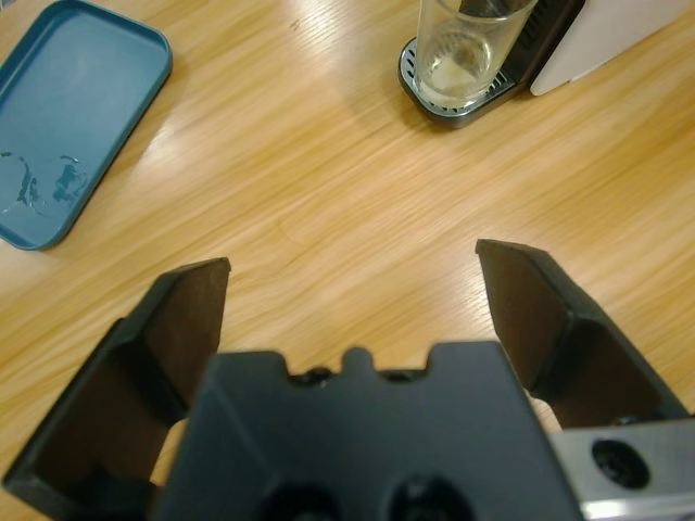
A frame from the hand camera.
Give me the range from the camera to the surface at [117, 166].
A. 4.8 in
B. 7.5 in
C. 11.7 in

C

Which is closer to where the photo was taken from, the surface at [131, 66] or the surface at [429, 48]?
A. the surface at [131, 66]
B. the surface at [429, 48]

B

depth of the surface at [627, 266]
A. 10.5 in
B. 32.5 in
C. 57.3 in
D. 18.5 in

A

